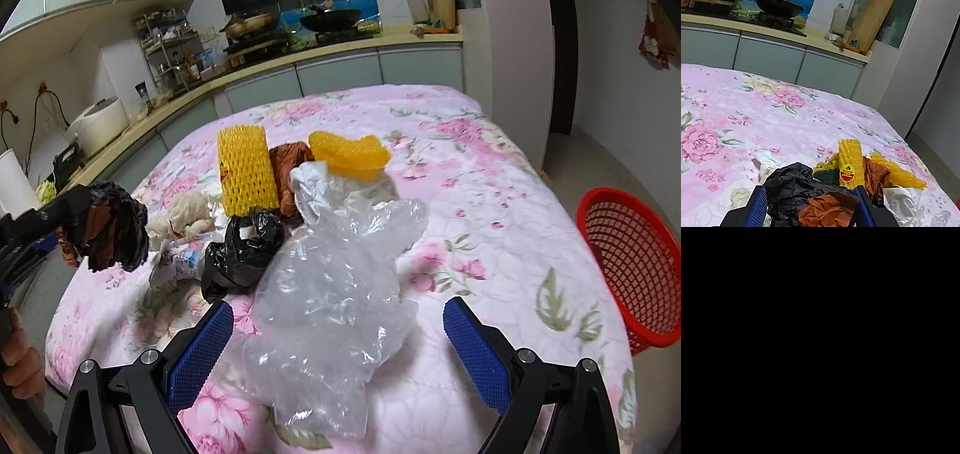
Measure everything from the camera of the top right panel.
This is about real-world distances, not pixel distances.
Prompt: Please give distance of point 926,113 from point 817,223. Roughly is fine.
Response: about 269cm

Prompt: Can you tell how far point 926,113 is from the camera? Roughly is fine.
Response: about 247cm

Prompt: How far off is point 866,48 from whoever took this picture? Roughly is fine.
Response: about 127cm

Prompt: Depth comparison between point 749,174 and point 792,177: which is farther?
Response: point 749,174

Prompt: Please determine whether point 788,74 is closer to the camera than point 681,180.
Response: no

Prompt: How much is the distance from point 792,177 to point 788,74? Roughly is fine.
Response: about 111cm

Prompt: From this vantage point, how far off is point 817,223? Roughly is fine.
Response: about 10cm

